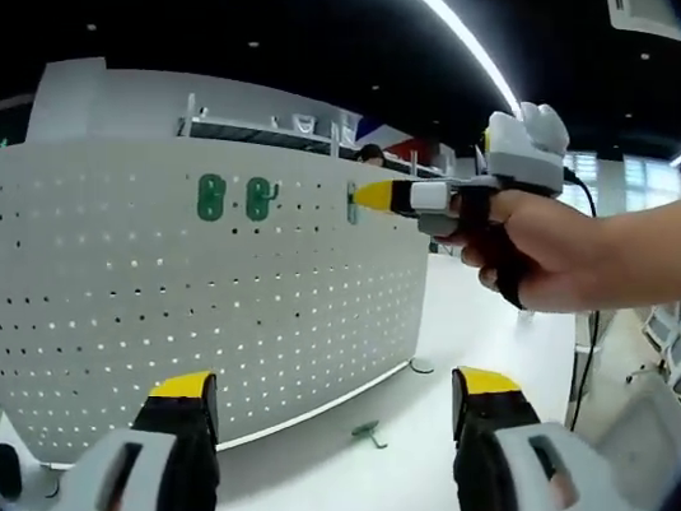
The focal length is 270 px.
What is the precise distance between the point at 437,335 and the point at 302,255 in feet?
1.65

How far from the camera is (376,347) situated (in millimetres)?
441

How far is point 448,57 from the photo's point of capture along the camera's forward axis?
2194 mm

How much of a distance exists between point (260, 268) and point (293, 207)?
7.7 centimetres

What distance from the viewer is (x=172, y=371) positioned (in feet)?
0.73

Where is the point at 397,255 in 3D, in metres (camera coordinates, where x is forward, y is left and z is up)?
(0.439, -0.095, 0.000)

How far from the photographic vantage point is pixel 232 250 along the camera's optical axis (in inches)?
10.02

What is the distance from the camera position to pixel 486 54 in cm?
168.9

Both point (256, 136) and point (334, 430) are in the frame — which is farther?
point (256, 136)

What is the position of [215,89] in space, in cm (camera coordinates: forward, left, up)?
(224.6, 131.8, 175.6)

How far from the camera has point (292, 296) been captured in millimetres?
312

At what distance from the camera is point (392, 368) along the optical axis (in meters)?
0.49

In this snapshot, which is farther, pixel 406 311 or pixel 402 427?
pixel 406 311

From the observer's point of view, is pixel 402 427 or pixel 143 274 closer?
pixel 143 274

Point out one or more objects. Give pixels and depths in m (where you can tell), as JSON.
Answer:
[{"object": "white table", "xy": [341, 498]}, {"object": "loose green hook", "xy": [367, 431], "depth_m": 0.331}, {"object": "white perforated mounting plate", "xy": [176, 307], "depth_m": 0.222}]

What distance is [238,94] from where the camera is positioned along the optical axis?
2.42 metres

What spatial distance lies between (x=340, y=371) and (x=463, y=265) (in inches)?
58.36

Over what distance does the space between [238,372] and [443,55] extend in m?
3.21
